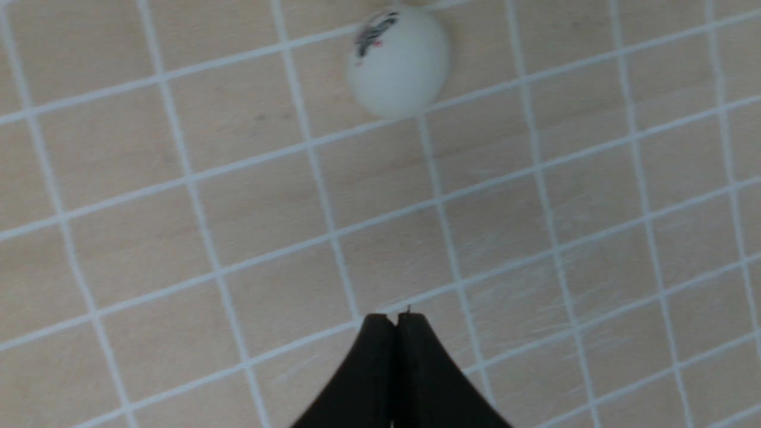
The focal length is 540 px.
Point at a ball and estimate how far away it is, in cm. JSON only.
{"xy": [397, 58], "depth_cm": 18.7}
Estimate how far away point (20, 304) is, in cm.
20.3
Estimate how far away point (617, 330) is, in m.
0.257
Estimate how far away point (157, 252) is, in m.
0.211
